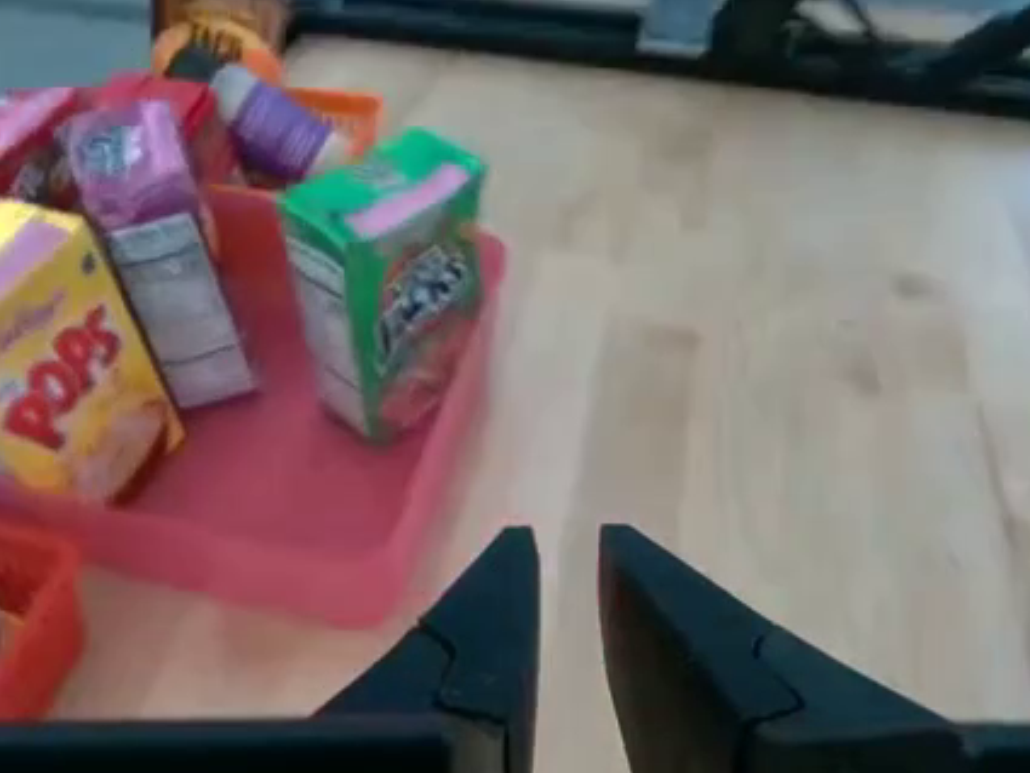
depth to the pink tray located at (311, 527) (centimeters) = 33.9
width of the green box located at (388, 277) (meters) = 0.074
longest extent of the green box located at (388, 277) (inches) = 4.8
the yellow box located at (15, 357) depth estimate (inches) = 10.5
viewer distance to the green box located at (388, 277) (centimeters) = 29.8
